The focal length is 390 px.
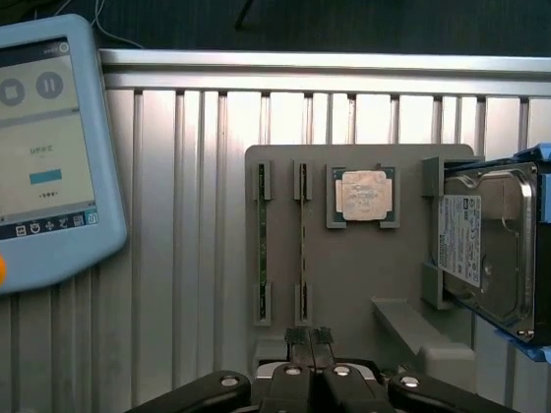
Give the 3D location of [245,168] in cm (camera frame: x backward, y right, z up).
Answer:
(-35.7, -2.7, 3.5)

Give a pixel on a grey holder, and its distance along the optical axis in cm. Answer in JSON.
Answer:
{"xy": [352, 262], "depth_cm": 35.2}

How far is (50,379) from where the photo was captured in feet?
1.226

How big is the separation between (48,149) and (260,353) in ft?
0.831

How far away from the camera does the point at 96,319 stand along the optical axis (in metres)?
0.370

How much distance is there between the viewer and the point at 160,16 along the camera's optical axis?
117.4cm

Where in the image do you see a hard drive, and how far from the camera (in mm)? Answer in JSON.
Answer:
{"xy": [489, 247], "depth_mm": 242}

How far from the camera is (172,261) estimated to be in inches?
14.36

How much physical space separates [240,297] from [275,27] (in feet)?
3.306

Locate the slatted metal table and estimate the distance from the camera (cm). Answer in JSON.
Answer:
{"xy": [184, 213], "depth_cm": 36.4}

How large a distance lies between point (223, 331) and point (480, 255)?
23.2cm

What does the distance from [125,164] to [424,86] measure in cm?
28.7

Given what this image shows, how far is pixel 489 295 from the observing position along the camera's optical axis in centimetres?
24.1

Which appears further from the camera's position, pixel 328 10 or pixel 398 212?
pixel 328 10

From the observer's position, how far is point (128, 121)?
0.364 meters

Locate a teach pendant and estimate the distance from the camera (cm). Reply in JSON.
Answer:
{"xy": [27, 155], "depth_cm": 33.8}

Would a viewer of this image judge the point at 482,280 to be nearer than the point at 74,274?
Yes

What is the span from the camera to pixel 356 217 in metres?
0.338

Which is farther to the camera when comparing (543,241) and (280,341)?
(280,341)

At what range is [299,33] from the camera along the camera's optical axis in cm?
115.2

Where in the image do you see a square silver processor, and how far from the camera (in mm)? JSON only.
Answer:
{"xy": [365, 197], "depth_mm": 337}

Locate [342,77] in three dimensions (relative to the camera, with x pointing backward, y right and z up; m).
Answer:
(-0.357, 0.062, 0.119)
